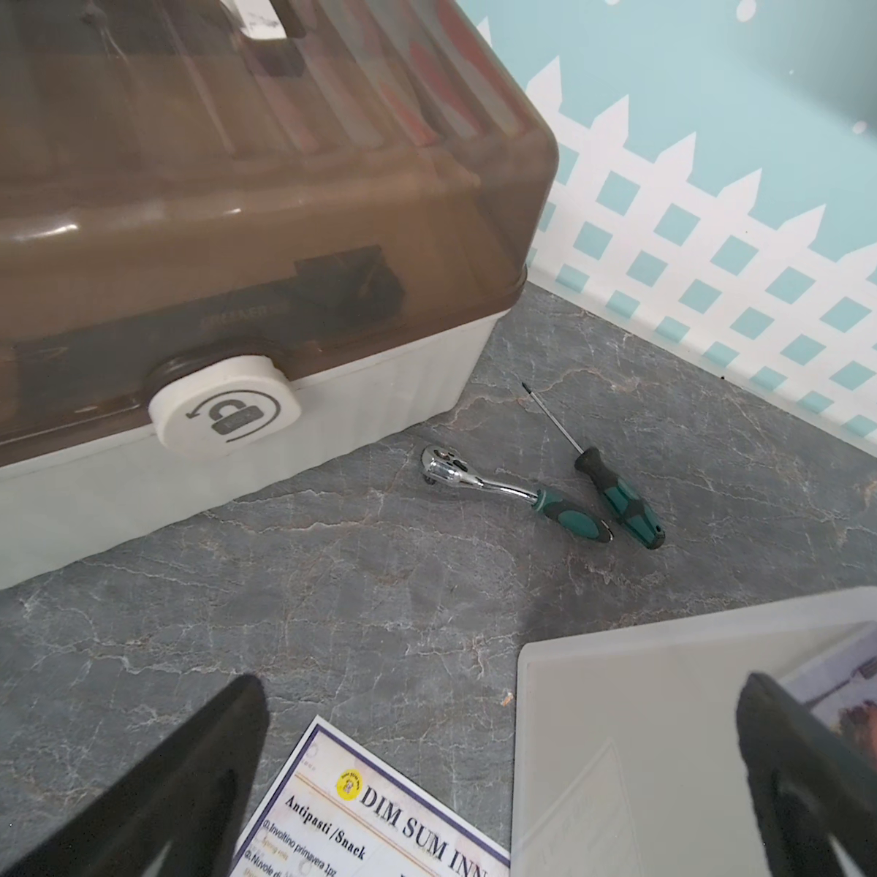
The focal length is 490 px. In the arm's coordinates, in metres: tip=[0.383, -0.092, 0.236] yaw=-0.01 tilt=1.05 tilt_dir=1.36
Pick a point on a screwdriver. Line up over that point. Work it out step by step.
Screwdriver: at (601, 477)
Where the gripper would land: (370, 730)
Error right in the picture ≈ 0.154 m
Error up in the picture ≈ 0.160 m
Picture right, in the arm's axes = (cos(yaw), sin(yaw)) = (cos(-0.01), sin(-0.01)) = (1.000, -0.010)
Picture up, in the arm's axes = (-sin(yaw), cos(yaw)) = (0.010, 1.000)
Move = error right × picture right + error up × picture up = 0.154 × (1.000, -0.010) + 0.160 × (0.010, 1.000) = (0.156, 0.158) m
Goal = tip + move = (0.383, -0.092) + (0.156, 0.158) = (0.539, 0.066) m
Distance to move = √(0.156² + 0.158²) = 0.222 m
Lined up before moving (within 0.02 m)? 0.222 ≥ 0.02, so no
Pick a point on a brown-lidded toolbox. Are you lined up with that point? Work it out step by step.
Brown-lidded toolbox: at (131, 226)
Where the gripper would land: (370, 730)
Error right in the picture ≈ -0.102 m
Error up in the picture ≈ 0.109 m
Picture right, in the arm's axes = (cos(yaw), sin(yaw)) = (cos(-0.01), sin(-0.01)) = (1.000, -0.010)
Picture up, in the arm's axes = (-sin(yaw), cos(yaw)) = (0.010, 1.000)
Move = error right × picture right + error up × picture up = -0.102 × (1.000, -0.010) + 0.109 × (0.010, 1.000) = (-0.101, 0.110) m
Goal = tip + move = (0.383, -0.092) + (-0.101, 0.110) = (0.282, 0.018) m
Distance to move = √((-0.101)² + 0.110²) = 0.149 m
Lined up (within 0.02 m)? 0.149 ≥ 0.02, so no
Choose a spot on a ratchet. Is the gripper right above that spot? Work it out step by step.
Ratchet: at (501, 490)
Where the gripper would land: (370, 730)
Error right in the picture ≈ 0.076 m
Error up in the picture ≈ 0.143 m
Picture right, in the arm's axes = (cos(yaw), sin(yaw)) = (cos(-0.01), sin(-0.01)) = (1.000, -0.010)
Picture up, in the arm's axes = (-sin(yaw), cos(yaw)) = (0.010, 1.000)
Move = error right × picture right + error up × picture up = 0.076 × (1.000, -0.010) + 0.143 × (0.010, 1.000) = (0.077, 0.142) m
Goal = tip + move = (0.383, -0.092) + (0.077, 0.142) = (0.460, 0.050) m
Distance to move = √(0.077² + 0.142²) = 0.162 m
Lined up (within 0.02 m)? 0.162 ≥ 0.02, so no
